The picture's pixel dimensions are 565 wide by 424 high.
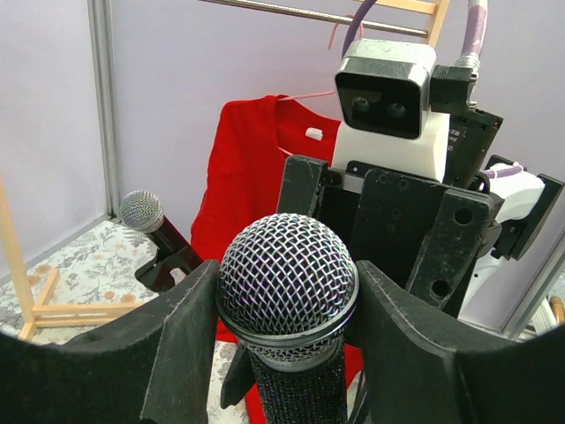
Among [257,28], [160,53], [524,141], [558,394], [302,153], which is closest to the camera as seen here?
[558,394]

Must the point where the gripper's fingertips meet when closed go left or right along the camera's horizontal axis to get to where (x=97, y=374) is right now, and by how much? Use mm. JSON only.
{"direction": "left", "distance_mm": 29}

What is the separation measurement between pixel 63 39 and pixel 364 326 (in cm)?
87.5

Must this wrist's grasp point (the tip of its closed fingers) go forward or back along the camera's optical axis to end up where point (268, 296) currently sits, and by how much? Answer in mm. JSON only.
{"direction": "back", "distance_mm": 33}

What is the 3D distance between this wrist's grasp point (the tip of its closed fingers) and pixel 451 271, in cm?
7.1

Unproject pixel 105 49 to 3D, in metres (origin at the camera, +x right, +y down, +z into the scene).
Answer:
(-0.388, -0.358, 0.847)

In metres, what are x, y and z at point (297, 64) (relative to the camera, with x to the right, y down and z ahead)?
(0.030, -0.290, 0.745)

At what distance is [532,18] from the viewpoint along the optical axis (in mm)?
596

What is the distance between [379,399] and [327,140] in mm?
526

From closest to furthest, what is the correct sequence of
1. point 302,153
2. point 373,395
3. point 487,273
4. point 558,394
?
point 558,394
point 373,395
point 487,273
point 302,153

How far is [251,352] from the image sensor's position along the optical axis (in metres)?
0.14

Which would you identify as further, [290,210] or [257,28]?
[257,28]

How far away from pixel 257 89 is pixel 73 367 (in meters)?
0.80

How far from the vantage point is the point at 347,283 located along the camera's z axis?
12.4 cm

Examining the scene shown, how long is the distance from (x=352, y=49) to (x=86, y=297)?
2.484 feet

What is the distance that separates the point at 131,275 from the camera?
2.726 feet

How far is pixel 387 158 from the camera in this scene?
7.82 inches

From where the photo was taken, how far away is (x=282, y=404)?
149mm

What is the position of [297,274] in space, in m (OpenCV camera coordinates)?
(0.005, 0.019, 0.117)

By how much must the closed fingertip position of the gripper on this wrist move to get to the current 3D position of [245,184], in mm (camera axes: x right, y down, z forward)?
(-69, -71, 548)

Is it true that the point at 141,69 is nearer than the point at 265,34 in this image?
No

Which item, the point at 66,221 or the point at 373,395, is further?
the point at 66,221

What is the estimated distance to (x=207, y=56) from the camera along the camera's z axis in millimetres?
795

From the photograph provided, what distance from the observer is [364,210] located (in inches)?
7.66

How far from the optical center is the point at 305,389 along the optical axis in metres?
0.14

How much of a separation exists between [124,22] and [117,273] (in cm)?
53.5

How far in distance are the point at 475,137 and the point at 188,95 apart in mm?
729
